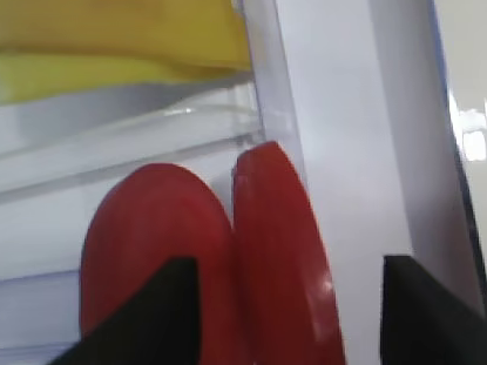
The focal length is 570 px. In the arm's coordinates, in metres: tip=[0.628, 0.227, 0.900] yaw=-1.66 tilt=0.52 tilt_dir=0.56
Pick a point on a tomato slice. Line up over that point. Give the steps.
Tomato slice: pixel (161, 215)
Spot straight below the gripper: (299, 292)
Gap right in the picture ~ -0.047 m
Gap up in the picture ~ 0.015 m
Picture right, in the arm's axes = (cos(yaw), sin(yaw)) = (cos(-1.66), sin(-1.66)) = (-0.089, -0.996)
Picture up, in the arm's axes = (-sin(yaw), cos(yaw)) = (0.996, -0.089)
Move = gap right * picture right + gap up * picture up = -0.047 * (-0.089, -0.996) + 0.015 * (0.996, -0.089) = (0.019, 0.045) m
Target = tip + move = (0.628, 0.227) + (0.019, 0.045) = (0.647, 0.272) m
Distance to move = sqrt(0.019**2 + 0.045**2) = 0.049 m
Lined up already (within 0.02 m)? 0.049 >= 0.02, so no
